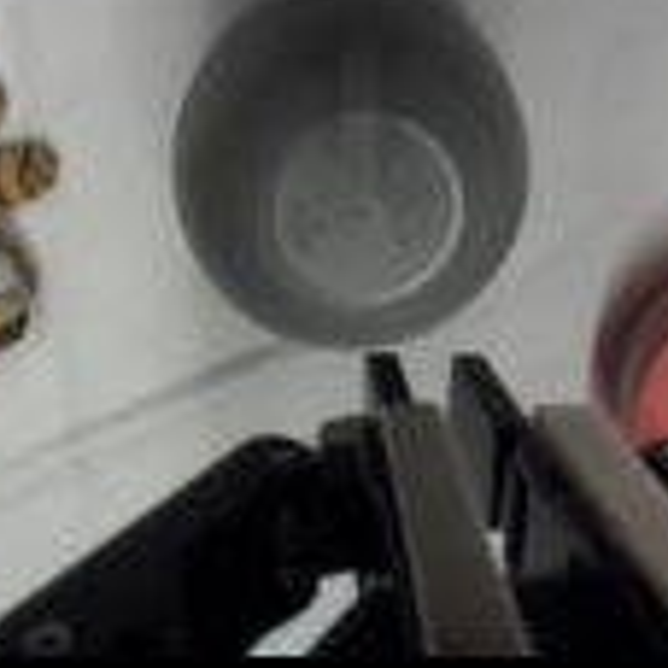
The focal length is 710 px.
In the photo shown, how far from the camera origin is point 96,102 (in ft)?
1.080

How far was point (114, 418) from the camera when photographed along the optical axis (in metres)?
0.402

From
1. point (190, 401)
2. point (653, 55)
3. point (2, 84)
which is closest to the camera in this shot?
point (2, 84)

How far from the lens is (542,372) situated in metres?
0.415

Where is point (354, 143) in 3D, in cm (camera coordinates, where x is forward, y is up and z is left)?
(28.9, 7.9, -0.8)

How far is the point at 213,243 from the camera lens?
0.316m

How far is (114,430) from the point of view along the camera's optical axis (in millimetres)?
405

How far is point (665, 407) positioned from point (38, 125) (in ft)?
1.225

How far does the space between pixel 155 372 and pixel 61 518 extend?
118 millimetres

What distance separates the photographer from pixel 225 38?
0.322m

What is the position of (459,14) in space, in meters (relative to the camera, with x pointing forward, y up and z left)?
(0.329, 0.151, -0.059)

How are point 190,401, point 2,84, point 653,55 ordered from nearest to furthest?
point 2,84 → point 653,55 → point 190,401

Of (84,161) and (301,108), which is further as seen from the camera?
(84,161)

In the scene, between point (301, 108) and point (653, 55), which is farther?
point (653, 55)

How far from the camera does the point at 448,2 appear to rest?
12.86 inches

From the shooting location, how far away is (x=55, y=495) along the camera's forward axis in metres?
0.420

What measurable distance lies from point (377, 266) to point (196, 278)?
0.110 metres

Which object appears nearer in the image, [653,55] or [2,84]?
[2,84]

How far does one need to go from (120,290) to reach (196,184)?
8.9cm

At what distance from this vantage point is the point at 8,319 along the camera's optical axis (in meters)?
0.326

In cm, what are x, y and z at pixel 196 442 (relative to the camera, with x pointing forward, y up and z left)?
(41.4, -6.3, 8.1)

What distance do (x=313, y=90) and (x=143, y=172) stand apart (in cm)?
10.7

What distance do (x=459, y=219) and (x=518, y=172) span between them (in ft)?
0.131
